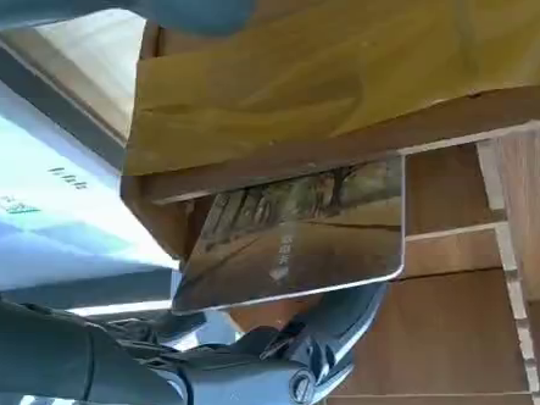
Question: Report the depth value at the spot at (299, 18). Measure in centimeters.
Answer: 15.6 cm

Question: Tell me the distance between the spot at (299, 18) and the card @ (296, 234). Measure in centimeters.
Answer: 6.8 cm

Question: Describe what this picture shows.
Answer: Dark robotic fingers are next to a flat, rounded-corner item printed with a tree scene, in front of brown cardboard-like surfaces with a strip of yellowish-brown tape.

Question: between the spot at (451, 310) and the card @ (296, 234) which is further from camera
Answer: the spot at (451, 310)

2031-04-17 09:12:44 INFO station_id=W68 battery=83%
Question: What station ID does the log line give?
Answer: The station ID in the log line is W68.

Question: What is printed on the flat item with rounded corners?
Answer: It has a picture of trees in an outdoor scene, with some pale characters printed over it.

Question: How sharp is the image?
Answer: Somewhat soft and grainy.

